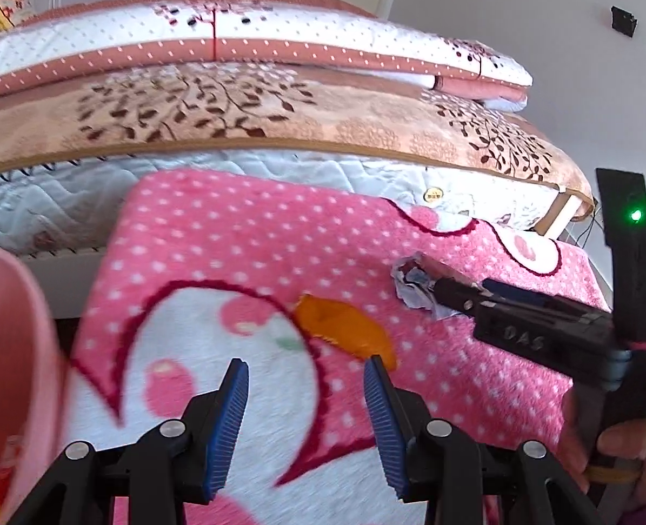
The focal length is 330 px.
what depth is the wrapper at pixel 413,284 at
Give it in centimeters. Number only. 23.3
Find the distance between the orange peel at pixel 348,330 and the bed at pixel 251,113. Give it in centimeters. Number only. 33.1
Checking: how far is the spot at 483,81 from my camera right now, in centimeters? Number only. 69.3
